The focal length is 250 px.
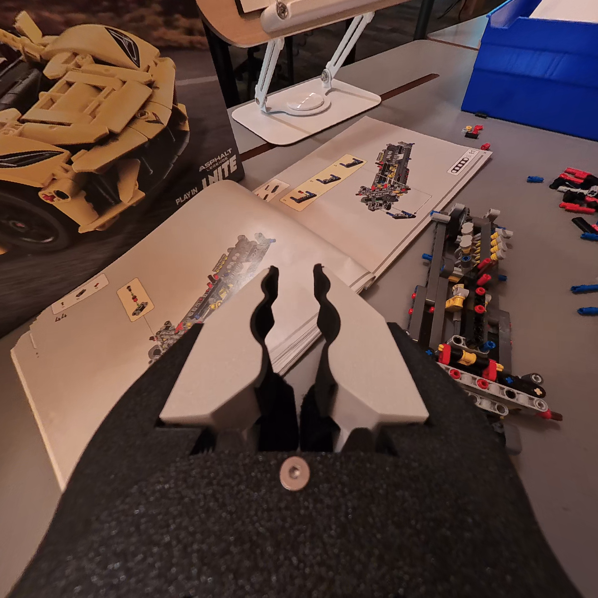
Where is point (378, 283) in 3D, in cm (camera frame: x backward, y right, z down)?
(-23.3, 7.3, -1.4)

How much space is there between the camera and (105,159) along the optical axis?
21.5cm

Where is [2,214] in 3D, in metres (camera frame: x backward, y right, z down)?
(-0.187, -0.221, -0.063)

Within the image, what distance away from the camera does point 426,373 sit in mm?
75

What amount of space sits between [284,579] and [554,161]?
0.468m

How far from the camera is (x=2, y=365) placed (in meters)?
0.213

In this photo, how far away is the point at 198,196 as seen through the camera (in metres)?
0.266

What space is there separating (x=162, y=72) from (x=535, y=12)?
21.21 inches

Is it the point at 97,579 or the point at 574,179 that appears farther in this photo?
the point at 574,179

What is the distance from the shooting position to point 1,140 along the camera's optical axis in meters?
0.169

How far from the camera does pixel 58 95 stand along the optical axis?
0.178 m

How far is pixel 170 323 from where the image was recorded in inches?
8.71

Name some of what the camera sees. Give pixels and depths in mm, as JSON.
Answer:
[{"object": "blue bin", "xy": [533, 68], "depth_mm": 313}, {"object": "open instruction booklet", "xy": [226, 246], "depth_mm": 248}, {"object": "white stand", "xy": [307, 110], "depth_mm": 414}, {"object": "lego box", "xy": [81, 135], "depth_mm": 197}]

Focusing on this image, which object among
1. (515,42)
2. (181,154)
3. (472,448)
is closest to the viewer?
(472,448)

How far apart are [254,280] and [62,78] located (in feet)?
0.692

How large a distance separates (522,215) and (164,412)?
0.357 meters

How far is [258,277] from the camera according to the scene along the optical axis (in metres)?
0.126
